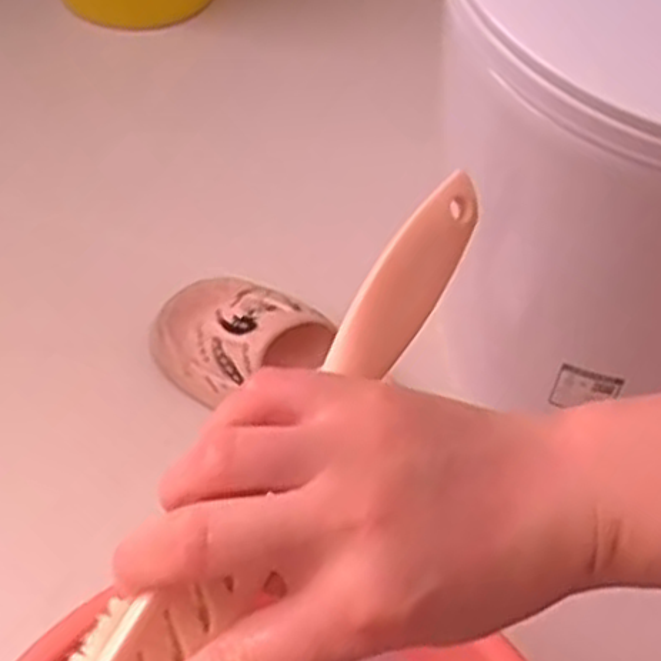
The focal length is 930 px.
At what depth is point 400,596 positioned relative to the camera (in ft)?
0.84

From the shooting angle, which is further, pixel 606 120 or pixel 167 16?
pixel 167 16

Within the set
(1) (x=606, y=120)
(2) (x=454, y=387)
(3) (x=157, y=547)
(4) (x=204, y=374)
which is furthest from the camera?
(2) (x=454, y=387)

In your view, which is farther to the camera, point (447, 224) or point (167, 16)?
point (167, 16)

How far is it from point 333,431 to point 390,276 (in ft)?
0.21

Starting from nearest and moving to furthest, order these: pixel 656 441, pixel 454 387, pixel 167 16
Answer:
pixel 656 441 → pixel 454 387 → pixel 167 16

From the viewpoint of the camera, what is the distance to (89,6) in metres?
1.14

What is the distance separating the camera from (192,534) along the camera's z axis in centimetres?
25.6

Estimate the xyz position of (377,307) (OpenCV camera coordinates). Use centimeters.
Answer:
(1.6, -0.8, 31.1)

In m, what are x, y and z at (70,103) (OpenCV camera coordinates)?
(-0.295, -0.259, 1.059)

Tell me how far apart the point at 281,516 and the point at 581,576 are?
0.10 meters

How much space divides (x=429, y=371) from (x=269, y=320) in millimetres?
207

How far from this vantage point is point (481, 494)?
0.28 meters

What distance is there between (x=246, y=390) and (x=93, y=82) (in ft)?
2.82

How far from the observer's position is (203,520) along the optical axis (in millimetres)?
257

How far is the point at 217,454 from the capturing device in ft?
0.88

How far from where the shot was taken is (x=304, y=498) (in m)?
0.26

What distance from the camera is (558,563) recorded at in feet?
0.93

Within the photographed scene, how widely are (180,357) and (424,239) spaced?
0.51m

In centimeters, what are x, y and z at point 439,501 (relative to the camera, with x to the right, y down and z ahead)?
(3.1, 4.9, 27.0)

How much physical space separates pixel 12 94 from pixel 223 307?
47.8 cm

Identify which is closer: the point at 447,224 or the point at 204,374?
the point at 447,224

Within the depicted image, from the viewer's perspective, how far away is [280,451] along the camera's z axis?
10.64 inches
